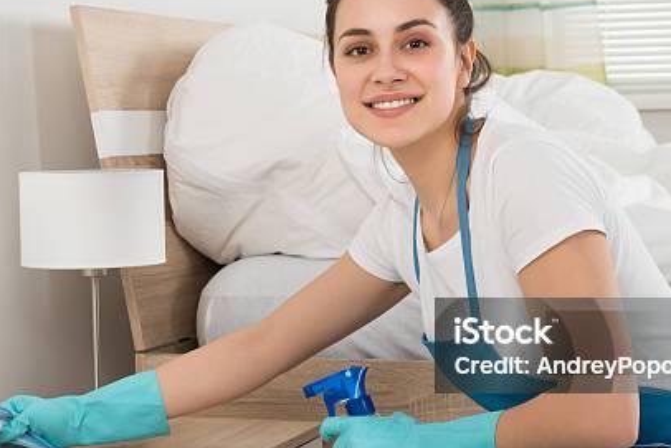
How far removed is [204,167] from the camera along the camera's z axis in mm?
2191

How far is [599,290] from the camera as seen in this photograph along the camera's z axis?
1321 millimetres

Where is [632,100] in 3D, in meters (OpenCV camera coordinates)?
(0.87, -0.36, 4.02)

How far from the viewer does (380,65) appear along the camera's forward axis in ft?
4.88

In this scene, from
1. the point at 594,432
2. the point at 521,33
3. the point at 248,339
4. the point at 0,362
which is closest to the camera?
the point at 594,432

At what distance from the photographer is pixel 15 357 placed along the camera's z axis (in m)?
2.10

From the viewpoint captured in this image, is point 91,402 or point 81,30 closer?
point 91,402

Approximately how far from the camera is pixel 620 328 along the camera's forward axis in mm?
1334

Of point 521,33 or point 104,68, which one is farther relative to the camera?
point 521,33

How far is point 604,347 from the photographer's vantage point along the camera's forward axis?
1.33m

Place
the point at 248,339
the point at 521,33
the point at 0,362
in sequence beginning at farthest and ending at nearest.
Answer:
the point at 521,33, the point at 0,362, the point at 248,339

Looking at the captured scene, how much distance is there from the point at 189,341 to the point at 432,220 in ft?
2.77

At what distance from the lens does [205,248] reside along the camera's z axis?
2.30 metres

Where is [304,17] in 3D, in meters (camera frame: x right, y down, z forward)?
(-0.07, -0.49, 3.24)

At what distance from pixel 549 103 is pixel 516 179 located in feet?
5.81

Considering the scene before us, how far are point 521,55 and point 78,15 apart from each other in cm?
206

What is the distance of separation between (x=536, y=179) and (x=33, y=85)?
1.03m

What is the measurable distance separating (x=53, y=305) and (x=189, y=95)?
1.32ft

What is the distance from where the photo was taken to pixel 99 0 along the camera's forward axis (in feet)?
7.66

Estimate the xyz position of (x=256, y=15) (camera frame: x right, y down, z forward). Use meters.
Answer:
(-0.17, -0.45, 2.96)

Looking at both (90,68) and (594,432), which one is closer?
(594,432)

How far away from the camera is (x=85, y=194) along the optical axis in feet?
6.04

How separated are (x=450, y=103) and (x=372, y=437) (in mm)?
374
